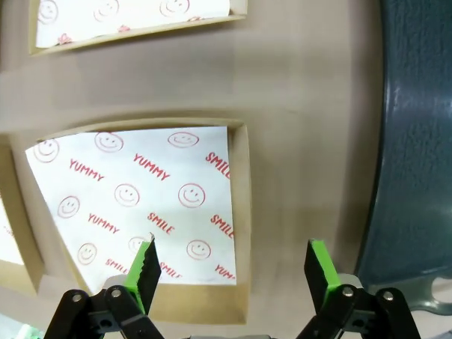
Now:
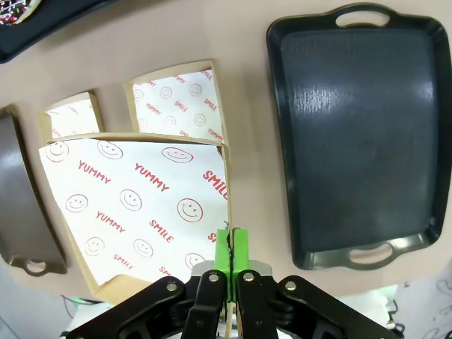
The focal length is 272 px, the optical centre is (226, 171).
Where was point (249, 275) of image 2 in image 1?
on the gripper
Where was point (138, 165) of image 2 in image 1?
moved
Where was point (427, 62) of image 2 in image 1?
out of view
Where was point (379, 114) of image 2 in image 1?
out of view
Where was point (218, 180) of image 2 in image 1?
moved
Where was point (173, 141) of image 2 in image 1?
moved
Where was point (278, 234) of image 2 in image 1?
hidden
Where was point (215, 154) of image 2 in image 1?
moved
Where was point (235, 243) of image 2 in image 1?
moved
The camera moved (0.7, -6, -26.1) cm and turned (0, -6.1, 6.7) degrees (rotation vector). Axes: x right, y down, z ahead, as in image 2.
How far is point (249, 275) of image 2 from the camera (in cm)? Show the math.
Match in image 1: it moves with the camera, so can't triangulate
Estimated depth: about 10.9 cm
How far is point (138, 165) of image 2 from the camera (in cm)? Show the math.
Match in image 1: it moved, so can't triangulate
Estimated depth: about 14.9 cm
